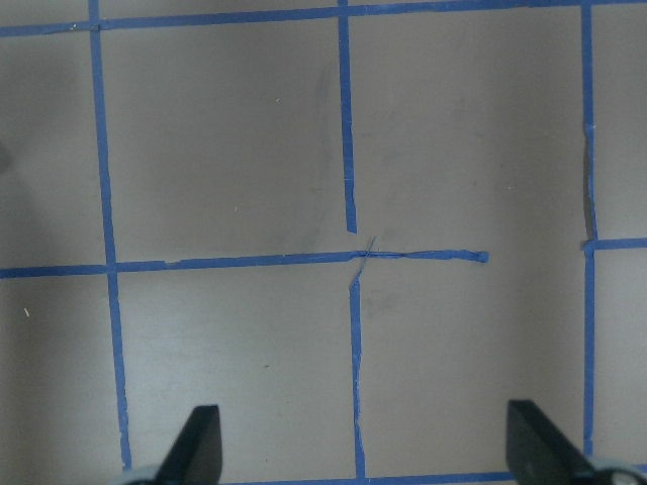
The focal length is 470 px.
> what is distance of point (124, 260) to the camera
Report lengths in centimetres. Roughly is fine.
48 cm
> Report the point-to-point distance between point (171, 341) and point (201, 74). Report lengths in centimetres. Roughly is fine.
27 cm
> So is point (171, 341) further from the camera than 90 cm, would you say?
no
> What depth does the camera see point (82, 308) at, in centimetres? Roughly is fine.
48 cm
> How far into the scene is point (192, 263), counting from the camera, in centimetres? Roughly is fine.
48 cm
> How much distance separates the camera from point (68, 337), in centimetres? Roughly is fine.
48 cm
> How far is point (201, 74) from where the picture was taken, in centimetres? Roughly is fine.
46 cm
> Camera-to-point (326, 434) range, in centimetres? Roughly is fine.
49 cm
